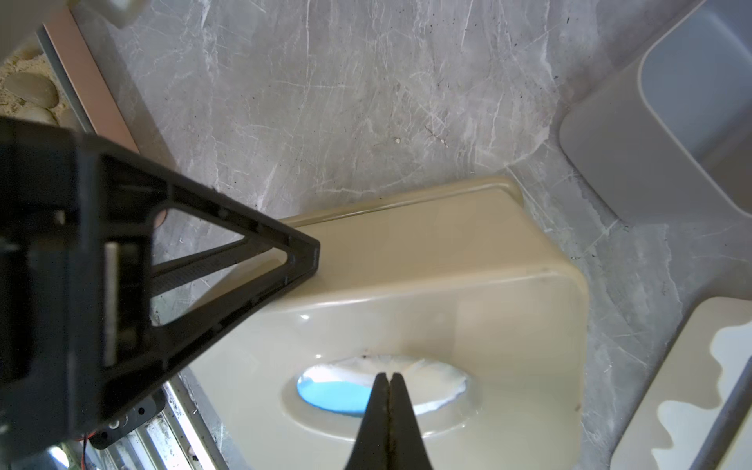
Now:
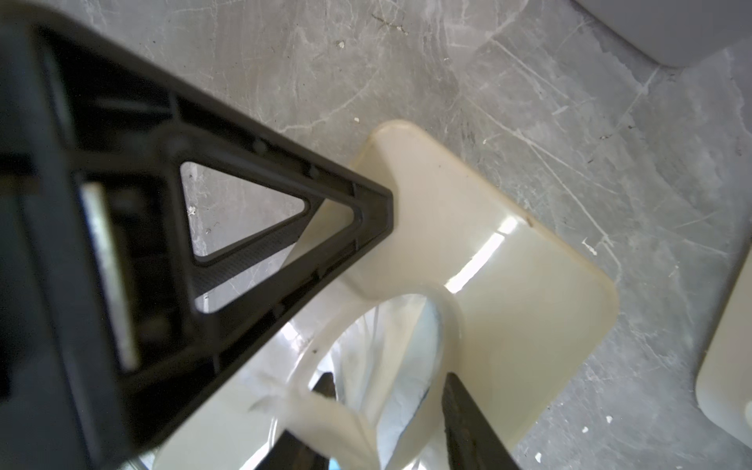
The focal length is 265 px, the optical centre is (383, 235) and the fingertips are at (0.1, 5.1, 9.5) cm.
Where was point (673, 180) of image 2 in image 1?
[616, 301]
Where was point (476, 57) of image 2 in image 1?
[493, 177]
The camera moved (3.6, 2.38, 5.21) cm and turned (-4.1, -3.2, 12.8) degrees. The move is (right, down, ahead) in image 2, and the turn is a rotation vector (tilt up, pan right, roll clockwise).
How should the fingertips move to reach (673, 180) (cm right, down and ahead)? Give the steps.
Same point in image 1: (616, 301)
Lens distortion: small, but non-square pixels can throw off triangulation
Depth ~ 17.5 cm
Right of the camera ~ 19.2 cm
Down from the camera ~ -3.4 cm
Offset = (right, down, depth) - fingertips = (19.2, -3.4, 17.5) - (0.1, 5.1, 9.5) = (19.1, -8.5, 8.0) cm
If I closed now, would that point be between the fingertips? no
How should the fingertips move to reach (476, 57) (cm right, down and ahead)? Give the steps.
Same point in image 1: (493, 177)
Lens distortion: small, but non-square pixels can throw off triangulation
Depth ~ 18.0 cm
Right of the camera ~ 6.3 cm
Down from the camera ~ -11.3 cm
Offset = (right, down, depth) - fingertips = (6.3, -11.3, 18.0) - (0.1, 5.1, 9.5) = (6.2, -16.4, 8.5) cm
If I closed now, would that point be between the fingertips? no
